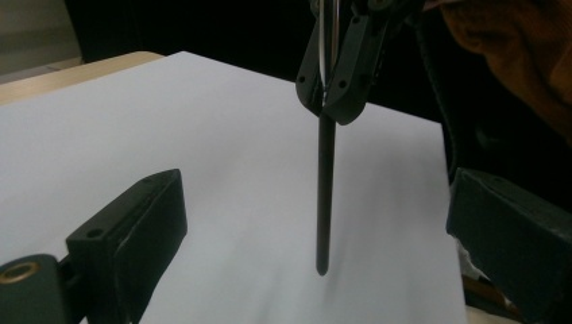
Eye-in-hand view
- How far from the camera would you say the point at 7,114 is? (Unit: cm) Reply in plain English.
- About 31.6 cm.
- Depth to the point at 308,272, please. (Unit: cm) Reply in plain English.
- Close to 21.6 cm.
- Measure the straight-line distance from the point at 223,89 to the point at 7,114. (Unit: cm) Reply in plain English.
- Estimated: 25.5 cm.
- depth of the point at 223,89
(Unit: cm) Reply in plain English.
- Maybe 45.6 cm.
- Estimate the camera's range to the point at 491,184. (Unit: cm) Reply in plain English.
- That's 7.5 cm.
